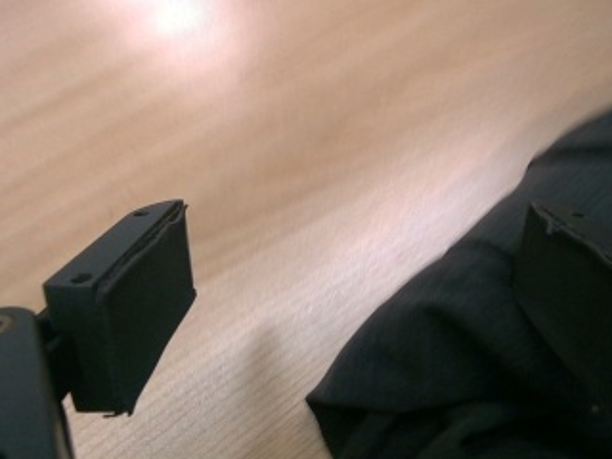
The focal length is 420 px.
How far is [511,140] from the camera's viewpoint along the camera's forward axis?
0.17 meters

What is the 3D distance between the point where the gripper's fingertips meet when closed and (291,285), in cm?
5.1

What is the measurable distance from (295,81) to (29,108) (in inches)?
4.94

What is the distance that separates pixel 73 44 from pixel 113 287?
0.20 metres

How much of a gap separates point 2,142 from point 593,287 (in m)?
0.23

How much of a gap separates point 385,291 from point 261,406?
0.06 metres

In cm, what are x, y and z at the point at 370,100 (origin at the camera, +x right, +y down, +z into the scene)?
(2.9, -5.9, 18.7)

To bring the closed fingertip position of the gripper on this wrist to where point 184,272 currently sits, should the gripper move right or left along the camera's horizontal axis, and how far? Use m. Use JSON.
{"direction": "left", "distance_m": 0.044}

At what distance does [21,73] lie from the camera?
0.691 ft

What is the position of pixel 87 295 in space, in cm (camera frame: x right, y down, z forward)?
(-3.5, 1.1, 6.8)

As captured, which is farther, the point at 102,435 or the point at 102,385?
the point at 102,435

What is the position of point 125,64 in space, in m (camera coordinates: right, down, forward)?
(-0.089, -0.081, 0.208)

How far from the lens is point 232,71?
0.20 metres

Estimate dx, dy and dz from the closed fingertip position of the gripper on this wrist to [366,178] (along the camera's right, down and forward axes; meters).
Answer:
(0.009, -0.023, 0.060)

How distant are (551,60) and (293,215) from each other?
14.4 cm

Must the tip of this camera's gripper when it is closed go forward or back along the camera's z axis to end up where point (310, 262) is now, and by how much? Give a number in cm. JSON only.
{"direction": "forward", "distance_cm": 4.6}

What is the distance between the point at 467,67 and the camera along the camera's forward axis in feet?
0.63

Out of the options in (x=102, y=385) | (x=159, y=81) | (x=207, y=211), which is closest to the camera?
(x=102, y=385)

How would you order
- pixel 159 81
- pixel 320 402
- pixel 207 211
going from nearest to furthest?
pixel 320 402, pixel 207 211, pixel 159 81

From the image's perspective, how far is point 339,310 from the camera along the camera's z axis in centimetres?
14.9

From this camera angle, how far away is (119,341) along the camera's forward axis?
0.241ft

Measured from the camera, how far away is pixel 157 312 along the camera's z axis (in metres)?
0.09

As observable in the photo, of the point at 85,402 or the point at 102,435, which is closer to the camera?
the point at 85,402

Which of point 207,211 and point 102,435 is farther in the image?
point 207,211

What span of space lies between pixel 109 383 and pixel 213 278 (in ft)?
0.28

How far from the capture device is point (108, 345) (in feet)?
0.23

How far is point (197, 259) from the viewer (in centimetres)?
16.1
